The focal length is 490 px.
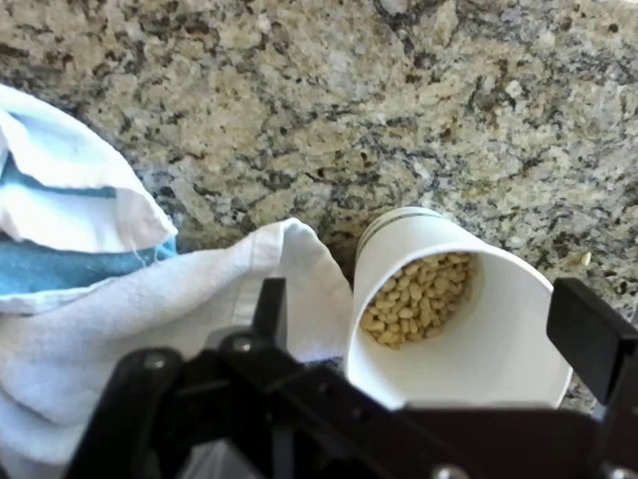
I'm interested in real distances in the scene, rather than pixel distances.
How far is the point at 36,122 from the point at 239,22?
0.112 m

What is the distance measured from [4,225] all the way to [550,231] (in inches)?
11.23

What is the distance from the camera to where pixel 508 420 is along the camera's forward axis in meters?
0.092

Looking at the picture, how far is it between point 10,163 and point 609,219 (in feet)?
1.051

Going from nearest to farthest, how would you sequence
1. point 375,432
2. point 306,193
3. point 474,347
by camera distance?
point 375,432 < point 474,347 < point 306,193

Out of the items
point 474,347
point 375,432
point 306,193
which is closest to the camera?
point 375,432

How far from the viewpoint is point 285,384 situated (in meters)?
0.094

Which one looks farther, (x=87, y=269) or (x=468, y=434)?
(x=87, y=269)

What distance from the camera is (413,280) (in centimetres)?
25.6

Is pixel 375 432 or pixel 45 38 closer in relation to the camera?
pixel 375 432

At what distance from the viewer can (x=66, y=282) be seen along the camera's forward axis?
26.5 centimetres

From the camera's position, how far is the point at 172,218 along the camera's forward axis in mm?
274

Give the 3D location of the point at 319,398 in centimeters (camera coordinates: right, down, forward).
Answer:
(0.0, 2.9, 8.9)

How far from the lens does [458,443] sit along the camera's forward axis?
84 mm

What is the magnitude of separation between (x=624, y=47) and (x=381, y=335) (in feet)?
0.634

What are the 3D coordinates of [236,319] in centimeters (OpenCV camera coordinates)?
(-4.6, 4.5, 27.5)

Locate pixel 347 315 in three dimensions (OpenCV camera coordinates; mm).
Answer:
(16, 42, 270)

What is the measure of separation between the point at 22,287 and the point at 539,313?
0.254m

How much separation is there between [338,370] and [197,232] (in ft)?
0.397

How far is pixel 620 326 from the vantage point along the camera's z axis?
0.412ft

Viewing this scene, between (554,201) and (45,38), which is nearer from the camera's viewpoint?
(45,38)

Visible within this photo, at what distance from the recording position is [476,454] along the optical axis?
8.2cm

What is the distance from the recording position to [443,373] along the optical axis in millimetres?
237
